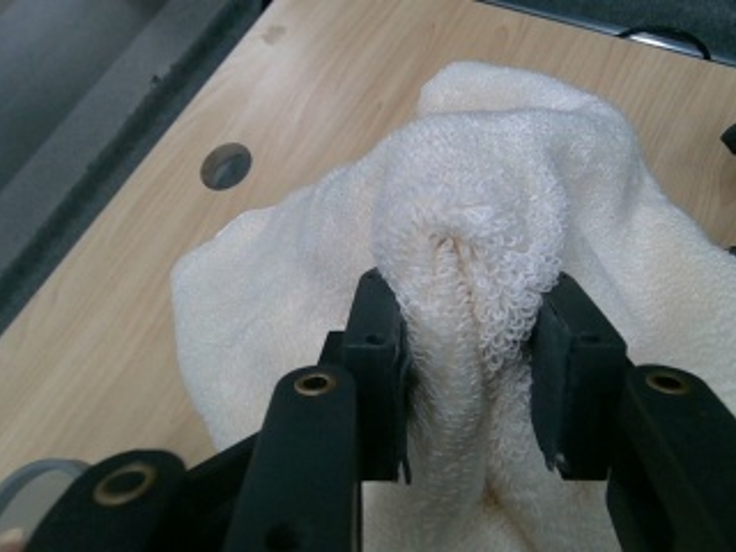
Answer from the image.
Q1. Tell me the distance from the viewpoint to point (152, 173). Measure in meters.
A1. It's roughly 0.475 meters from the lens.

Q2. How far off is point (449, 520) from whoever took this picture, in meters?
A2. 0.102 meters, roughly.

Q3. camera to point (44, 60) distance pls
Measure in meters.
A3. I'd say 1.568 meters.

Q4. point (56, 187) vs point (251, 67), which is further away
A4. Point (56, 187) is farther.

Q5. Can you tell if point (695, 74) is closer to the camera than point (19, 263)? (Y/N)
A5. Y

